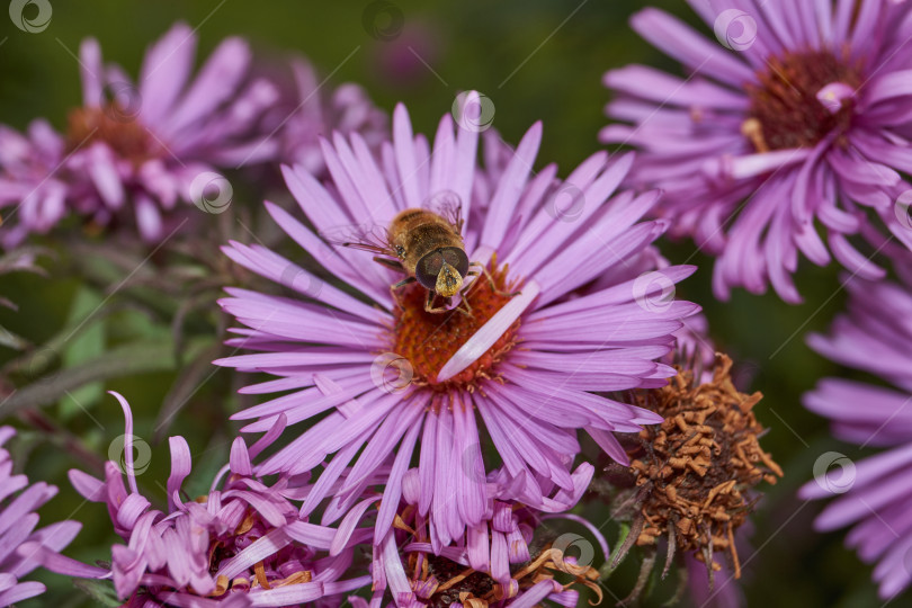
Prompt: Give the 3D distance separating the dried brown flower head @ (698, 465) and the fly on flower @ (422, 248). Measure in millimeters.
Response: ~28 mm

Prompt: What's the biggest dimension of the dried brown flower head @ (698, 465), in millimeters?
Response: Best guess, 17 mm.

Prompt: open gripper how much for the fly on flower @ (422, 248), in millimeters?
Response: I'd say 12 mm.

